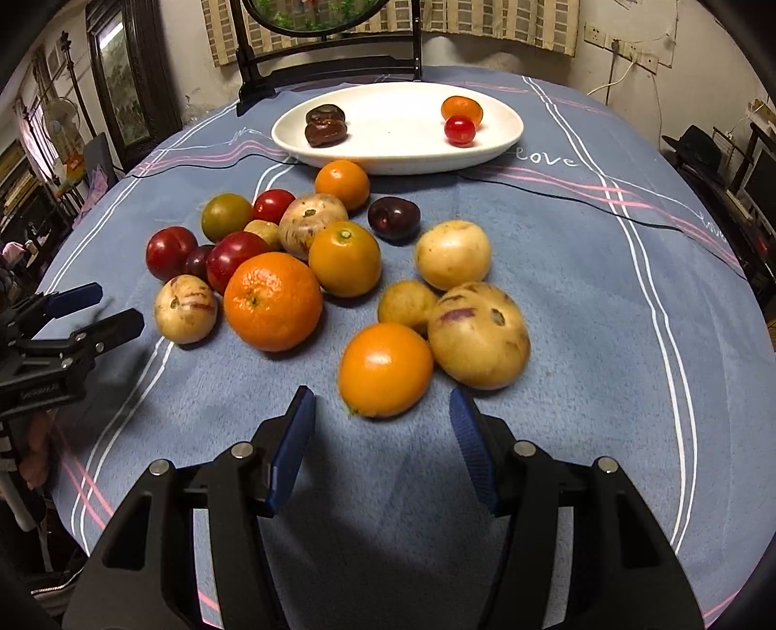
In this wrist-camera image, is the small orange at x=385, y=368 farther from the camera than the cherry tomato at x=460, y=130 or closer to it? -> Closer
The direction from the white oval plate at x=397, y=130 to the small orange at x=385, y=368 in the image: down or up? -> Down
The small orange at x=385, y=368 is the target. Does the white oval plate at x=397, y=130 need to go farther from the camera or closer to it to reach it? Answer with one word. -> Closer
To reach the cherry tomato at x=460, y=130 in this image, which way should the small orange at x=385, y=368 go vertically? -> Up
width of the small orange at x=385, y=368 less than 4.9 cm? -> Yes
